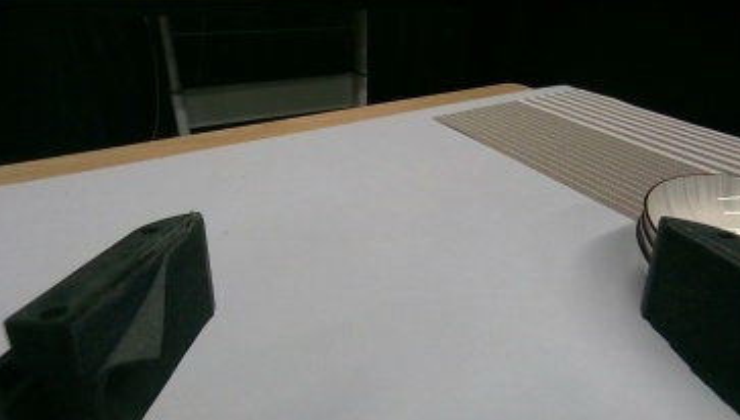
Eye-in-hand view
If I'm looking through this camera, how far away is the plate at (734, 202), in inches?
12.0
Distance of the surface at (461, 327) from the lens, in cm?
24.5
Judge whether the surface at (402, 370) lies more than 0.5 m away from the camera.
No.
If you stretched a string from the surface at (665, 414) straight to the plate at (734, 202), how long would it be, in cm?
19.0
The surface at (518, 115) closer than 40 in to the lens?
Yes.
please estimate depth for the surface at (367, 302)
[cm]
26.2
